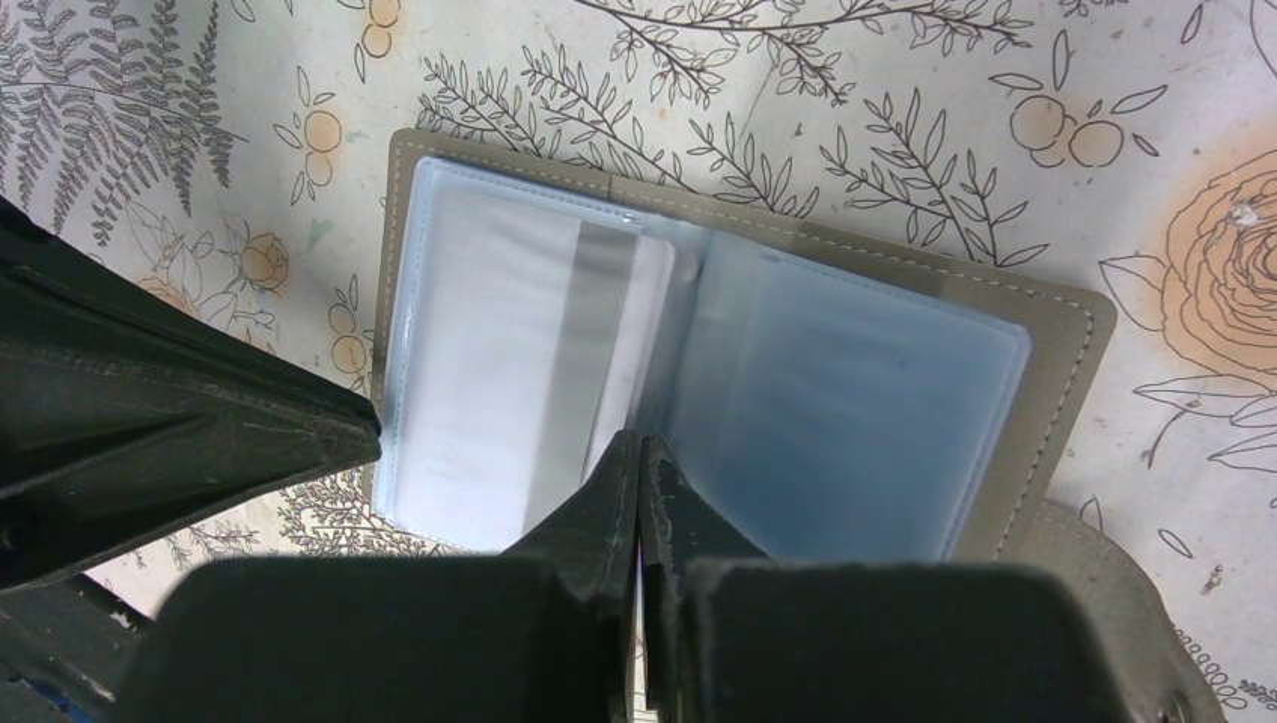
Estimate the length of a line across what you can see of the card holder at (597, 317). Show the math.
Physical span ~ 13.4 cm
Edges: (391, 337), (978, 484)
Span in the image = sqrt((978 - 391)**2 + (484 - 337)**2) = 605 px
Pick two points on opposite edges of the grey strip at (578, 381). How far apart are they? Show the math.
Physical span ~ 1.2 cm
Edges: (552, 376), (602, 386)
Span in the image = sqrt((602 - 552)**2 + (386 - 376)**2) = 51 px
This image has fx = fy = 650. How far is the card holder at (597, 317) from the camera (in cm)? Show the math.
Distance = focal length * physical span / span in the image = 650 * 13.4 / 605 = 14.4 cm
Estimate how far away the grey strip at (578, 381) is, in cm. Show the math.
Distance = focal length * physical span / span in the image = 650 * 1.2 / 51 = 15.3 cm
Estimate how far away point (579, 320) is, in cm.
14.6
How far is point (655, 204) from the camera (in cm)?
14.6
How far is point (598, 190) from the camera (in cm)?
15.0
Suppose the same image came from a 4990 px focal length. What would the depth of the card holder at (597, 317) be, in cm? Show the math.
Distance = focal length * physical span / span in the image = 4990 * 13.4 / 605 = 110.5 cm
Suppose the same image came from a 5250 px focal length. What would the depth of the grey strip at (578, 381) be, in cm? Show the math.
Distance = focal length * physical span / span in the image = 5250 * 1.2 / 51 = 123.5 cm
